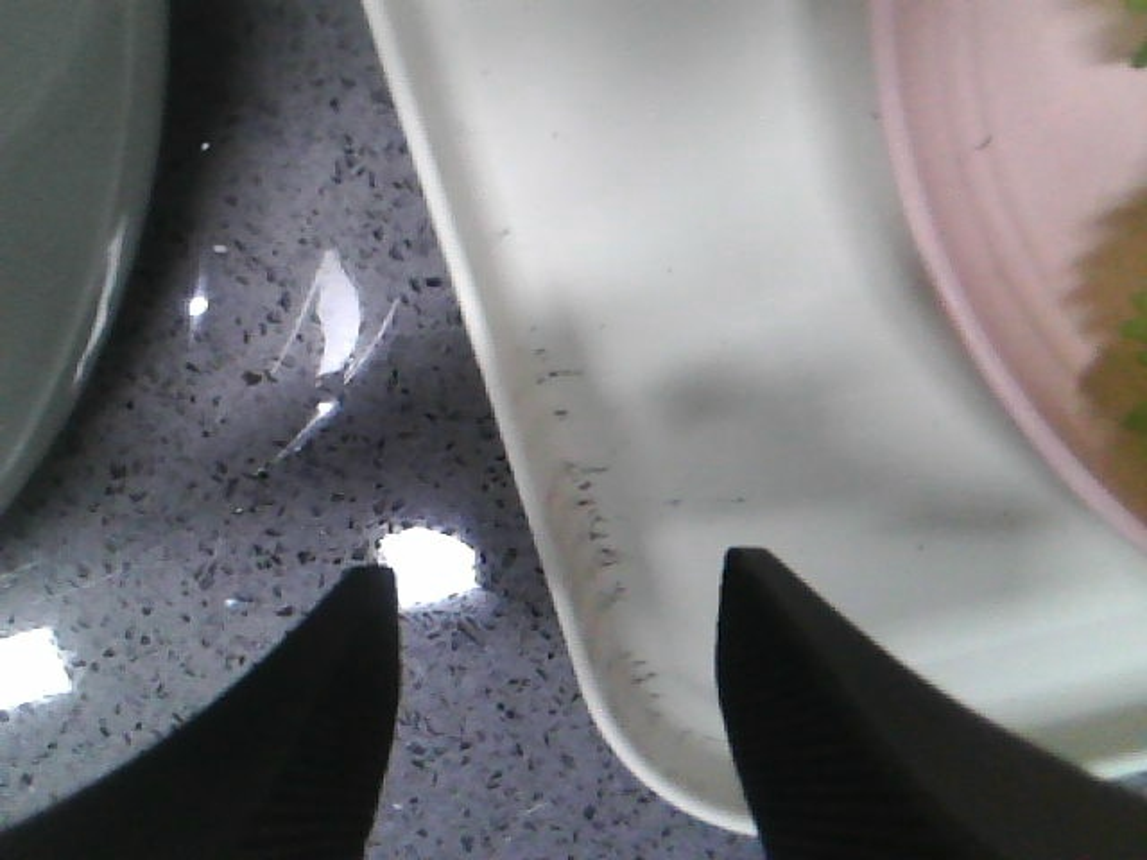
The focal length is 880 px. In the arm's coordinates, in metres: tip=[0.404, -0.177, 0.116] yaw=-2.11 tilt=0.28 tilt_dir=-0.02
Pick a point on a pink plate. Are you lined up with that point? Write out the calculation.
Pink plate: at (1013, 103)
Spot straight below the gripper: (575, 549)
Offset right in the picture ≈ 0.063 m
Offset up in the picture ≈ 0.072 m
Picture right, in the arm's axes = (cos(yaw), sin(yaw)) = (cos(-2.11), sin(-2.11)) = (-0.513, -0.858)
Picture up, in the arm's axes = (-sin(yaw), cos(yaw)) = (0.858, -0.513)
Move = offset right × picture right + offset up × picture up = 0.063 × (-0.513, -0.858) + 0.072 × (0.858, -0.513) = (0.029, -0.091) m
New position = tip + move = (0.404, -0.177) + (0.029, -0.091) = (0.433, -0.268) m
Length of the move = √(0.029² + (-0.091)²) = 0.096 m
Lined up (within 0.02 m)? 0.096 ≥ 0.02, so no
